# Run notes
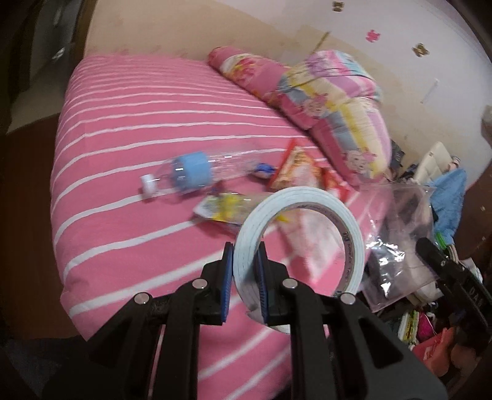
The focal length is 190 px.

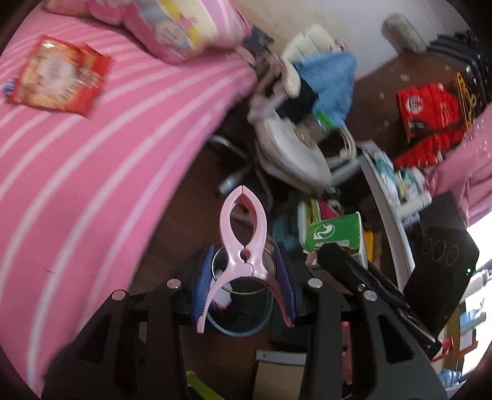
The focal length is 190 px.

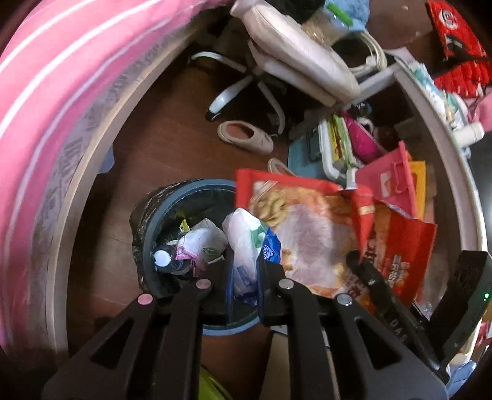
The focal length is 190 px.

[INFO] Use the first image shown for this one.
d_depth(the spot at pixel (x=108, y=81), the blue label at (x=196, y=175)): 16.2 cm
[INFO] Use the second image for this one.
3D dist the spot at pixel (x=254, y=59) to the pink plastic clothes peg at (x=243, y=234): 114.1 cm
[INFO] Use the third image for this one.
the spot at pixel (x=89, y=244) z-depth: 39.4 cm
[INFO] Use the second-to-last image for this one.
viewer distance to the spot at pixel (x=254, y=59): 101.9 cm
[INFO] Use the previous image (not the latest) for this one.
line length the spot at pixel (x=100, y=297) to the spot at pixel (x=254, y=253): 22.6 cm
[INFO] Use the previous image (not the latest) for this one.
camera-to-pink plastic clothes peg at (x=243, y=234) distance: 100.8 cm
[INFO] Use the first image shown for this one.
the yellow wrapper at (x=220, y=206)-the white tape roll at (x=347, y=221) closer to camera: the white tape roll
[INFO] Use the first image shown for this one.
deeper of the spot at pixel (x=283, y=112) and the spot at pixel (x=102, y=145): the spot at pixel (x=283, y=112)
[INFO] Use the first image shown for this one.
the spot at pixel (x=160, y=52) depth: 103.8 cm
